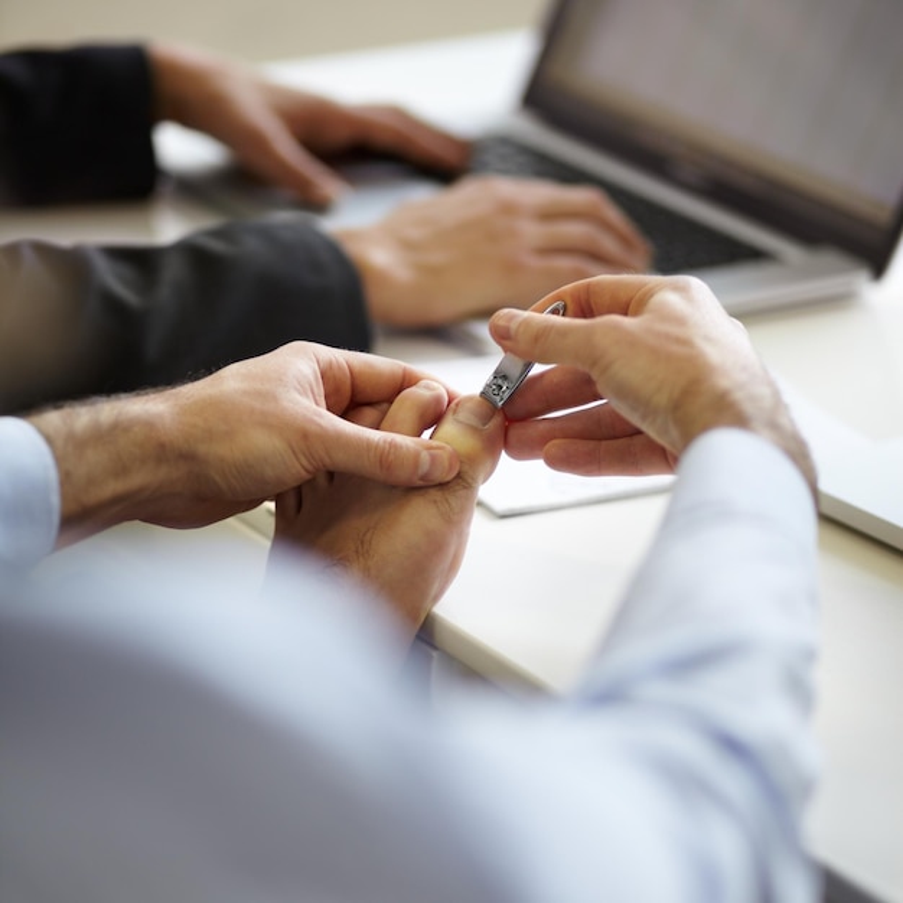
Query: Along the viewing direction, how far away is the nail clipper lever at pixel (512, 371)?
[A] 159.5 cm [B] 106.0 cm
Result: [B] 106.0 cm
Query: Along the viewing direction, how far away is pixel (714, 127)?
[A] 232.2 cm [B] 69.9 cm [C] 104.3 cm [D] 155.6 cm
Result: [D] 155.6 cm
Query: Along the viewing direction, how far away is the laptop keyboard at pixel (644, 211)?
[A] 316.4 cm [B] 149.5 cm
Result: [B] 149.5 cm
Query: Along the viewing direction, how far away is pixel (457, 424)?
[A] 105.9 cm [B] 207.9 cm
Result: [A] 105.9 cm
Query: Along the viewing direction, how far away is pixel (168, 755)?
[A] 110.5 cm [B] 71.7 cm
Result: [B] 71.7 cm
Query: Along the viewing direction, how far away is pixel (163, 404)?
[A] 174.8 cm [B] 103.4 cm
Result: [B] 103.4 cm
